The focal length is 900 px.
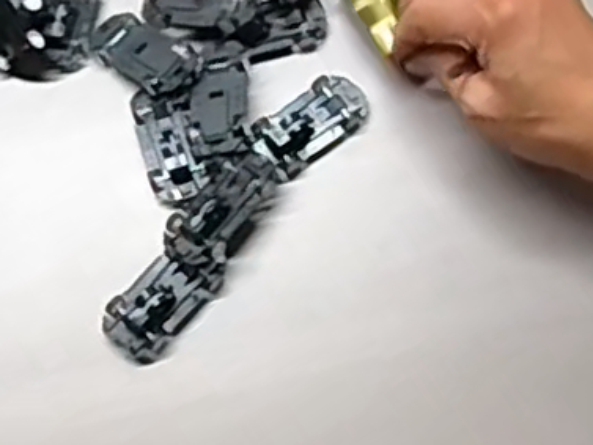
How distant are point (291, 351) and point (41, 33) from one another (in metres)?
0.207

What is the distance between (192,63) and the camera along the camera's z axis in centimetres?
46.6

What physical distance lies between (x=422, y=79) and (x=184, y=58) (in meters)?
0.122

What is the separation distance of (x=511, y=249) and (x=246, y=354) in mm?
136

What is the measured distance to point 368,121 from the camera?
0.464 metres

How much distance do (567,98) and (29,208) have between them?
26.3cm

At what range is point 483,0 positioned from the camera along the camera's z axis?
38.5 cm

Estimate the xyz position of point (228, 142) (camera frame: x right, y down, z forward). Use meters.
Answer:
(-0.032, -0.039, 0.446)

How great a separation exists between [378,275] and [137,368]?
0.120 meters

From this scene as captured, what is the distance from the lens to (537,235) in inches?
16.88

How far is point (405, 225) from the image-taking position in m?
0.436

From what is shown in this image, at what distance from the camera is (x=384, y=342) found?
0.413 m

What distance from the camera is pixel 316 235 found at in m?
0.439

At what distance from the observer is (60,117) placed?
472mm

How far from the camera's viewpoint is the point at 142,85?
0.465 metres

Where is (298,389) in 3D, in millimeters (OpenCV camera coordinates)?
(2, 77, 414)

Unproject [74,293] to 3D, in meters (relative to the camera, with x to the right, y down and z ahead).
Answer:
(-0.104, 0.034, 0.435)
